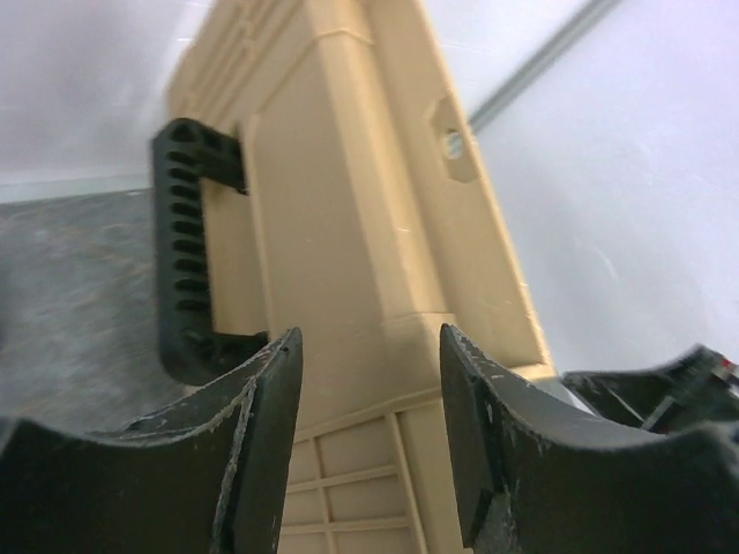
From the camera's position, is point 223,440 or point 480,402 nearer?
point 223,440

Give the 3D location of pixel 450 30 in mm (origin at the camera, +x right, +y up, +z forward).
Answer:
(100, 332, 602)

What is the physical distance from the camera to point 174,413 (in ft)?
0.262

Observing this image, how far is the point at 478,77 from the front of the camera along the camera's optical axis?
752mm

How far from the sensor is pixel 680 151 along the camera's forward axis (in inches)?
25.96

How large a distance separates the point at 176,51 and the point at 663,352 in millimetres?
810

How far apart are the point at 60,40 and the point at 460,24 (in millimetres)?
459

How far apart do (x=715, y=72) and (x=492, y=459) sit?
0.757 m

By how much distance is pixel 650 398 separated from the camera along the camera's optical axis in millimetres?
376

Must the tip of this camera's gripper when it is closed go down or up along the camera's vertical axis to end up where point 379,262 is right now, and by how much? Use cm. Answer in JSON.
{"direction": "up", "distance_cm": 2.6}

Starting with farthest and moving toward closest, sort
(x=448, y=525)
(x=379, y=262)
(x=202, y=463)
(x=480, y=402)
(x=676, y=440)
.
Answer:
1. (x=379, y=262)
2. (x=448, y=525)
3. (x=480, y=402)
4. (x=202, y=463)
5. (x=676, y=440)

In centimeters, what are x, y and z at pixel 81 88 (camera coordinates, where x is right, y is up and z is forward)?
(-27.9, 18.0, 42.3)

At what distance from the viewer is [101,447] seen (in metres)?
0.042

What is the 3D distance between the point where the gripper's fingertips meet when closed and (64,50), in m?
0.413

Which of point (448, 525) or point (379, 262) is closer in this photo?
point (448, 525)

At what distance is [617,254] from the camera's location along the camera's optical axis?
29.83 inches

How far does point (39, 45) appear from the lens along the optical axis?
36.9 cm

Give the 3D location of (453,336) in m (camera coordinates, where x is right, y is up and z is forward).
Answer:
(0.022, -0.017, 0.133)

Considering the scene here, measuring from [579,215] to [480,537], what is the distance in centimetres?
79.2

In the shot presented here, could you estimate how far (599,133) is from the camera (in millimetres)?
735

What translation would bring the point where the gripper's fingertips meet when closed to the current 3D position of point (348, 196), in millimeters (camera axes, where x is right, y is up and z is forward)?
(-10, 53, 37)

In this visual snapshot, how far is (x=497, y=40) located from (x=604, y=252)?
0.389 metres

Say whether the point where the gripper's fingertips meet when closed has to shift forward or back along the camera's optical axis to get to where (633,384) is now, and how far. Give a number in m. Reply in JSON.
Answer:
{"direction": "forward", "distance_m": 0.237}

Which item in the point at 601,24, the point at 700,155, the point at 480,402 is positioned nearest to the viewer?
the point at 480,402

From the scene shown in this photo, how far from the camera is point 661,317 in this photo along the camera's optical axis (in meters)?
0.730

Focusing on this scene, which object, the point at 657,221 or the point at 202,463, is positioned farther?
the point at 657,221

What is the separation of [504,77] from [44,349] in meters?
0.778
